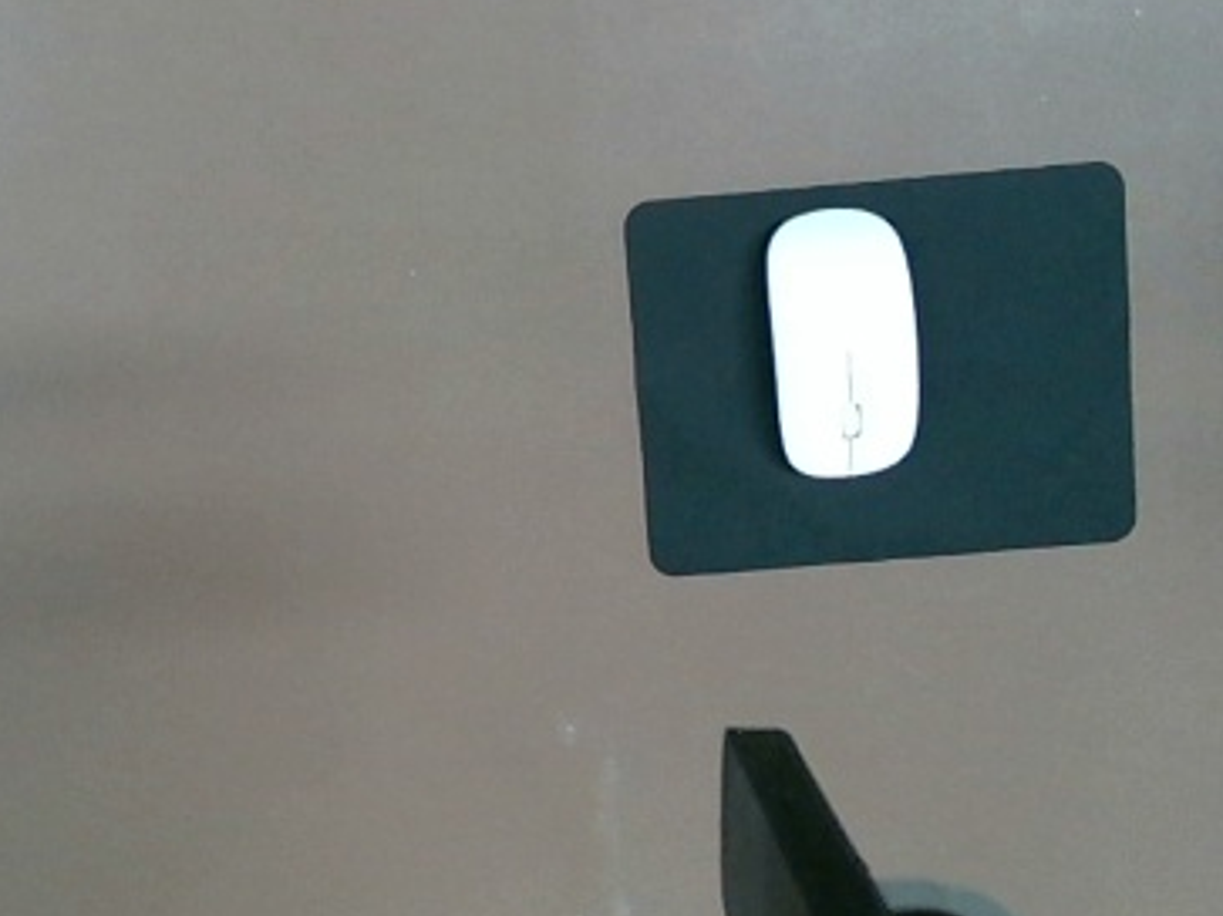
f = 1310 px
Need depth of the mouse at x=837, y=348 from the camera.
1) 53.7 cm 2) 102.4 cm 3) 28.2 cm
1
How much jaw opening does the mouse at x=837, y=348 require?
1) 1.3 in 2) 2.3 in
2
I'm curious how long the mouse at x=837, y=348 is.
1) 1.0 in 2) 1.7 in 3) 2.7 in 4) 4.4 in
4
